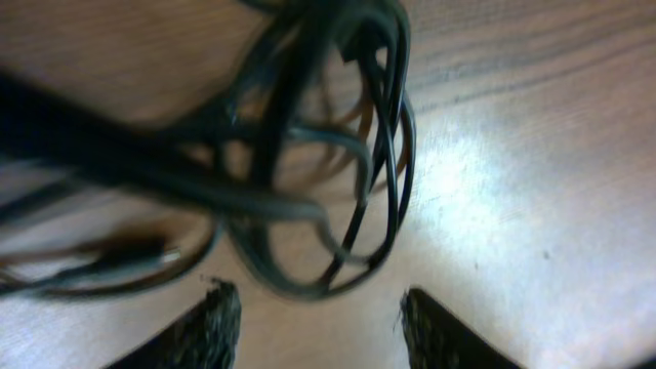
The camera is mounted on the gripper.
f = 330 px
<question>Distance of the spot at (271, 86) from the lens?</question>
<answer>about 117 mm</answer>
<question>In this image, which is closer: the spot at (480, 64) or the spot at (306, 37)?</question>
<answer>the spot at (306, 37)</answer>
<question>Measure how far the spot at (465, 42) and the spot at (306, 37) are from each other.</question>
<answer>about 64 mm</answer>
